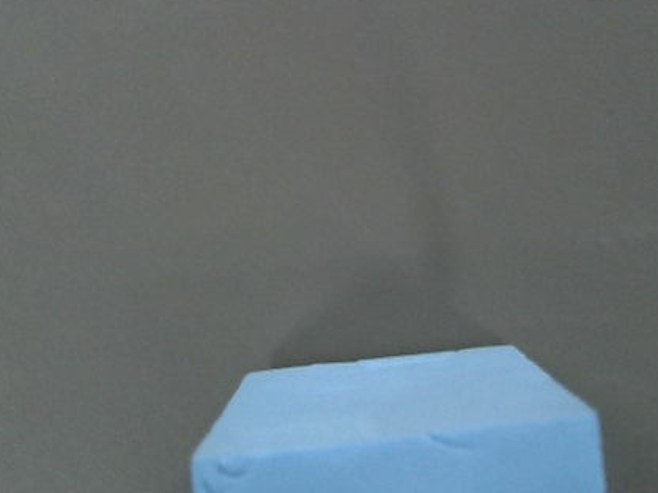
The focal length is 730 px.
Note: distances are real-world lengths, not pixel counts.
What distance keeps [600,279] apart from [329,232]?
0.066 m

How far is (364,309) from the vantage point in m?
0.178

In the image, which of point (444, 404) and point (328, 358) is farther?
point (328, 358)

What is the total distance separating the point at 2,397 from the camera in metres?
0.185

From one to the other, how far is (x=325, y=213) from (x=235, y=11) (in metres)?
0.054

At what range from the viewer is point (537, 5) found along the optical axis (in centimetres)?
17.1

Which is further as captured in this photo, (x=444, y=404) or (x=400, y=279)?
(x=400, y=279)

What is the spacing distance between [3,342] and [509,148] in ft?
0.434

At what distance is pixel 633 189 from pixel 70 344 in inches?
5.57

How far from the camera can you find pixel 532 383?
0.450ft

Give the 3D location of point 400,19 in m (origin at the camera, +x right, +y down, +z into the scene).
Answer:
(0.017, -0.055, 0.174)

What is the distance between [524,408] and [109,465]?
0.361ft

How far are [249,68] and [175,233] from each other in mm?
44

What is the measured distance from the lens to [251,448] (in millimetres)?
118

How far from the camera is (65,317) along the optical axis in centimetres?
18.3

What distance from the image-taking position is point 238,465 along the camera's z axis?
0.379ft

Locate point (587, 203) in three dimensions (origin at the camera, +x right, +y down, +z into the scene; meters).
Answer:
(0.062, -0.010, 0.172)

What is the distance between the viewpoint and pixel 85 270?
18.2 cm

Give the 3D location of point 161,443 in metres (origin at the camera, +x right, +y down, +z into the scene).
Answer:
(-0.041, 0.048, 0.183)

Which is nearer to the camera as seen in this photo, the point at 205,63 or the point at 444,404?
the point at 444,404

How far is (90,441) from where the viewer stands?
18.4 cm
